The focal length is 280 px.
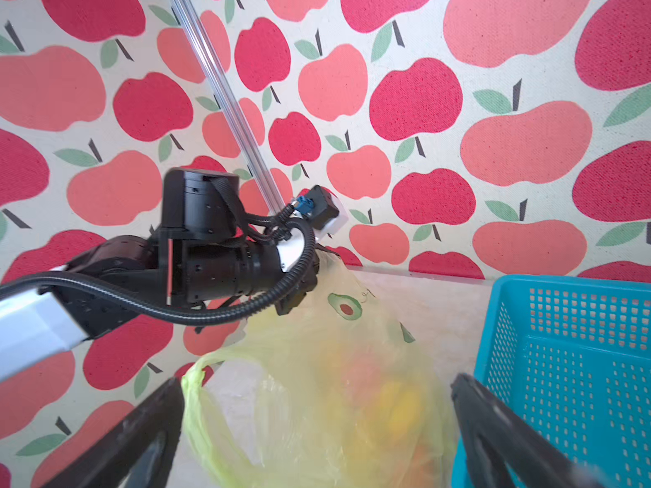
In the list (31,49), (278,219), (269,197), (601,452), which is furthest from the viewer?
(269,197)

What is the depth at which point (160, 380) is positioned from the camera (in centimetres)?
68.2

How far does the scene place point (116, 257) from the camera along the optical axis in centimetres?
23.0

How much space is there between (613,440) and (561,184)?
360 mm

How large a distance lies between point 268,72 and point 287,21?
11.9 cm

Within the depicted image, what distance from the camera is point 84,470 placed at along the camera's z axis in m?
0.061

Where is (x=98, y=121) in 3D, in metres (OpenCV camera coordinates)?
(-0.477, -0.240, 0.558)

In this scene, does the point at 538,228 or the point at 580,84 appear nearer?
the point at 580,84

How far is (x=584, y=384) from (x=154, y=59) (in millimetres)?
1011

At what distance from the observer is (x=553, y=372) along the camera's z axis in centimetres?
45.6

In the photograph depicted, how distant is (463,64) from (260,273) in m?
0.481

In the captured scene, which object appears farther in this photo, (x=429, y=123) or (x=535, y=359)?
(x=429, y=123)

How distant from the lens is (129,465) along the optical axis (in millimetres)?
73

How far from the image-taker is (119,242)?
256 millimetres

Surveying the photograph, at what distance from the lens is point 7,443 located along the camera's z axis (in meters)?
0.485

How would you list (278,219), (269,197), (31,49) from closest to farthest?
(278,219) → (31,49) → (269,197)

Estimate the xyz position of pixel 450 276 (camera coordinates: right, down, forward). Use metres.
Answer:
(0.316, 0.076, 0.719)

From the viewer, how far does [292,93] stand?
676mm

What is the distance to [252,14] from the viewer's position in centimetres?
61.5

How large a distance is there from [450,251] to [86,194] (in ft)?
2.702

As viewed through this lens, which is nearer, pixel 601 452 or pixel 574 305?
pixel 601 452

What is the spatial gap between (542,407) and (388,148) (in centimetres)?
50.6

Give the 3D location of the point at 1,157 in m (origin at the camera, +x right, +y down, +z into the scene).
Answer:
(-0.565, -0.141, 0.459)
